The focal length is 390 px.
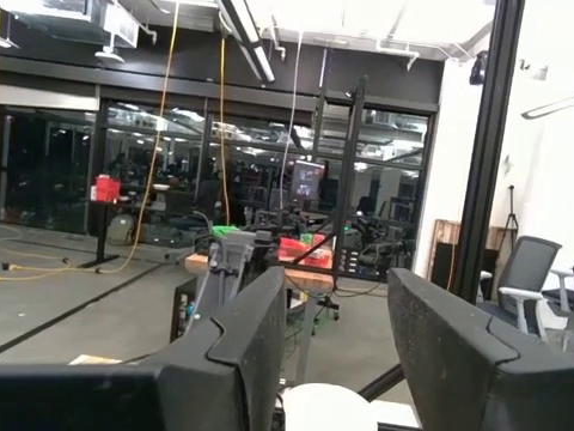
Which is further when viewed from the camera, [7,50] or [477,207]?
[7,50]

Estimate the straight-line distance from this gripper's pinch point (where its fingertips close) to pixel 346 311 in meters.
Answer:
4.118

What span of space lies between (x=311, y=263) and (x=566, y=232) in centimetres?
345.6

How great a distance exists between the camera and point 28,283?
3.774m

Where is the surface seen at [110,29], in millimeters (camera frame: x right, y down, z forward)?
(-1932, -2043, 4340)

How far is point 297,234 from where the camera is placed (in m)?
2.467

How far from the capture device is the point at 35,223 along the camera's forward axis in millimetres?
5193

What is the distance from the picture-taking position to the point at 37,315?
3.127 m

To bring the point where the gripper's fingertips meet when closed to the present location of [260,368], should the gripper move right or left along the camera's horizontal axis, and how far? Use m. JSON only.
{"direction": "left", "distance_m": 0.020}

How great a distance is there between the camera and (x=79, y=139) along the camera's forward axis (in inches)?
199.93

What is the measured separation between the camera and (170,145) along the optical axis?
4.989 m

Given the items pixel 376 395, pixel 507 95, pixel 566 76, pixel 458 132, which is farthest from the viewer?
pixel 458 132

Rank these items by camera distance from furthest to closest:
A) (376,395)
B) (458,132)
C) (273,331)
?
(458,132) → (376,395) → (273,331)

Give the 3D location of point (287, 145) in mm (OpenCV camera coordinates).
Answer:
(14, -864, 4812)

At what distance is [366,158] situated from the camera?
16.678ft

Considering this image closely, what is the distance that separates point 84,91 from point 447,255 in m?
5.080

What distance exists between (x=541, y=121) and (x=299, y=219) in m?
3.437

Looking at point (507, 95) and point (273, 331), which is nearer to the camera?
point (273, 331)

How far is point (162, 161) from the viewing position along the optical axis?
499.8cm

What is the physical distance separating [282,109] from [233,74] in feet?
2.432

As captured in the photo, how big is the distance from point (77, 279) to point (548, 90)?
17.920 feet

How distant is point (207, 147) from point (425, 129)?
110.58 inches

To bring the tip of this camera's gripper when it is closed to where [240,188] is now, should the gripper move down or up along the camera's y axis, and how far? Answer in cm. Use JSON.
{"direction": "up", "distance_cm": 36.0}

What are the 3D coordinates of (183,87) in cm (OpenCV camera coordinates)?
(-128.7, -159.3, 491.8)

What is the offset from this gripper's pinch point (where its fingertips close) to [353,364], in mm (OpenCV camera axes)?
(490, 1109, 2792)

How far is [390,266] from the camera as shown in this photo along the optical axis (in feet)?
6.787
